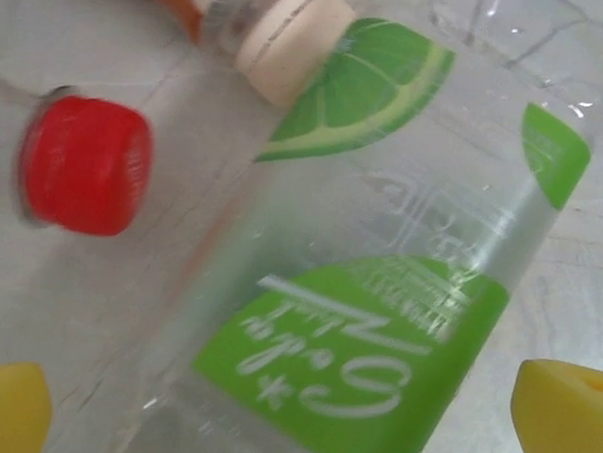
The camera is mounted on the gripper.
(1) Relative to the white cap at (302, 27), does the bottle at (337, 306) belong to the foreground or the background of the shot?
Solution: the foreground
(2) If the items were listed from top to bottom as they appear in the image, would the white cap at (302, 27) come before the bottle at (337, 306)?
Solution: yes
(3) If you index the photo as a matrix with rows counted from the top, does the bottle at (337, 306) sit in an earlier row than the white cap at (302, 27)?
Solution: no
